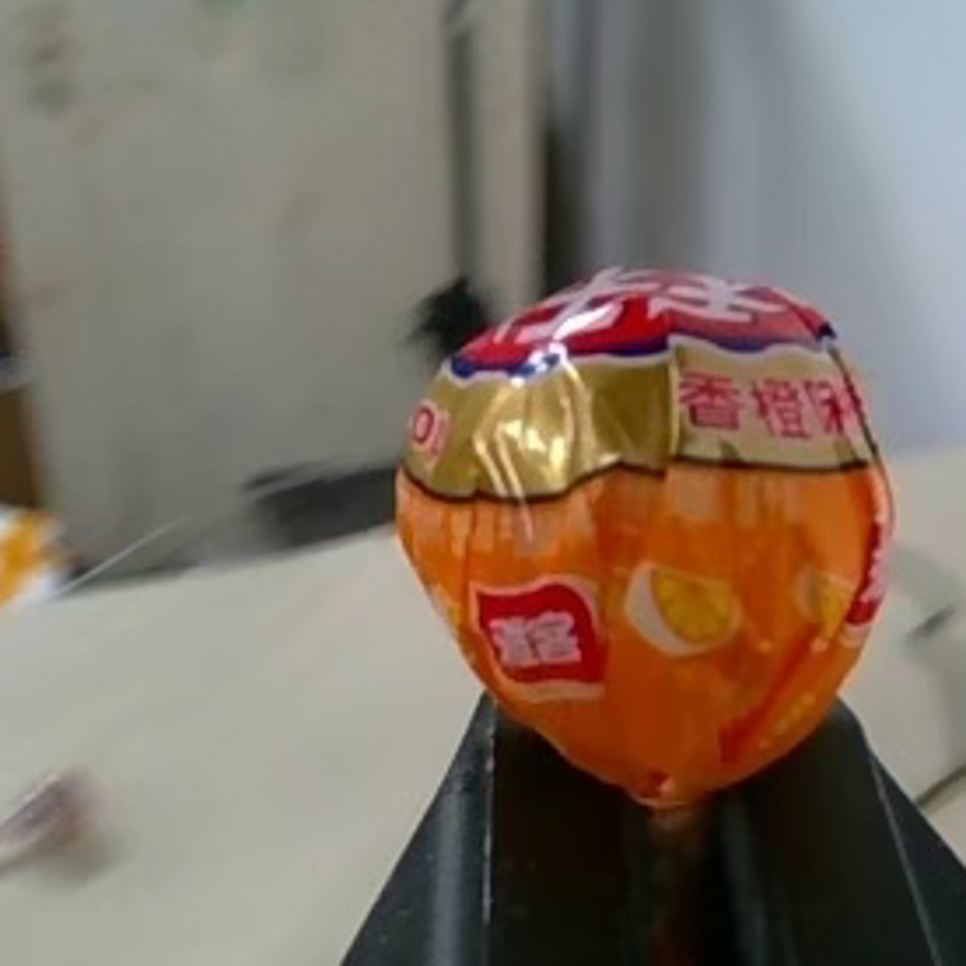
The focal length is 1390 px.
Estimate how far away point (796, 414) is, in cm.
7.0
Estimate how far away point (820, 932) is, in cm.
6.4
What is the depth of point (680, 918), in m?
0.07
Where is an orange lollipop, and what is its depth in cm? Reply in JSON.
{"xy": [649, 582], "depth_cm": 6.6}
